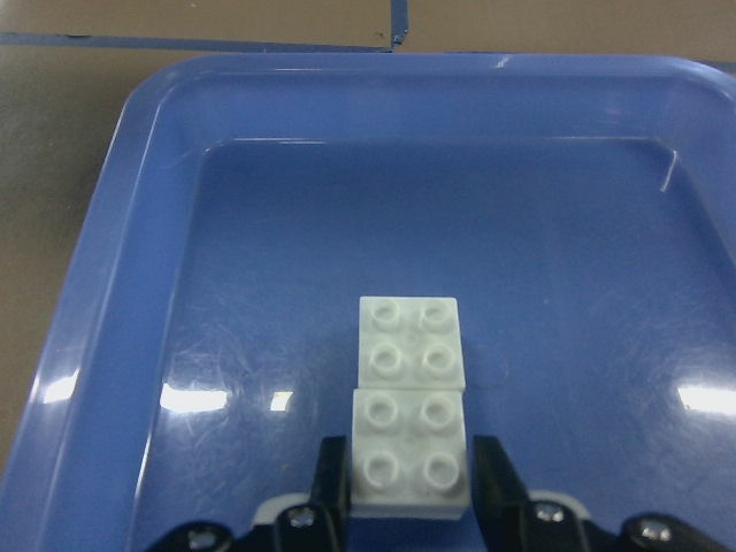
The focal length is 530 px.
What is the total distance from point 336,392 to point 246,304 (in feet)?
0.157

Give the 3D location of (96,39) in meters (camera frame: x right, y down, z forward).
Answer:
(-0.149, -0.128, 0.289)

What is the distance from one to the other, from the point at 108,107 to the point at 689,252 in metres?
0.268

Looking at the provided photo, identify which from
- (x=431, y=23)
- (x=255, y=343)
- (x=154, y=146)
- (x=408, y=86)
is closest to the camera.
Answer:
(x=255, y=343)

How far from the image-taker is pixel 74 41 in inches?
11.28

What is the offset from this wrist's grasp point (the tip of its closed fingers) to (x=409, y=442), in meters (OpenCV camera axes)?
(-0.001, -0.012, -0.013)

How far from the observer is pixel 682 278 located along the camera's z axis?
8.17 inches

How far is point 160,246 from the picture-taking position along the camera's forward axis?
200mm

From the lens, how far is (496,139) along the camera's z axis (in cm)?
25.0

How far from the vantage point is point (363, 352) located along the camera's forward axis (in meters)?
0.164

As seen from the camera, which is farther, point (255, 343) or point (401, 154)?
point (401, 154)

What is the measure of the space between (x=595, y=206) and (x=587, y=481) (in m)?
0.116

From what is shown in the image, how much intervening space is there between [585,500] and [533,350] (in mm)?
51

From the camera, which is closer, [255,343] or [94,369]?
[94,369]

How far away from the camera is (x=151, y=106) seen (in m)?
0.215

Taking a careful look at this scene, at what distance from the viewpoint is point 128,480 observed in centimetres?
15.8

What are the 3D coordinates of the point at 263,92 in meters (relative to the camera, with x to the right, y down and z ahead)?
(-0.046, -0.080, 0.232)

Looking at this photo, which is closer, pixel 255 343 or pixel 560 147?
pixel 255 343

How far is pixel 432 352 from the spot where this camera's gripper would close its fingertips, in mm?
35

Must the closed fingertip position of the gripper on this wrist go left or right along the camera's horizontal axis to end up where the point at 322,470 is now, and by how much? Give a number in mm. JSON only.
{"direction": "left", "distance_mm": 24}

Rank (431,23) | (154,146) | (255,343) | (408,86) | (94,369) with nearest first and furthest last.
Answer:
(94,369), (255,343), (154,146), (408,86), (431,23)

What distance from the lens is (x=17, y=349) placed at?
18.4 cm

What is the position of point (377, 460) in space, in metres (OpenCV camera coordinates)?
(0.002, 0.049, 0.143)

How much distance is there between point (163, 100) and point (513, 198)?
15.1 centimetres

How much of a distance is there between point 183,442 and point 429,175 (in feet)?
0.476

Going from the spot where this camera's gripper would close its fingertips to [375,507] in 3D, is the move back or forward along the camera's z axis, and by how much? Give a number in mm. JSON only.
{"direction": "back", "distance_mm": 20}

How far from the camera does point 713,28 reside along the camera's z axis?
314 mm
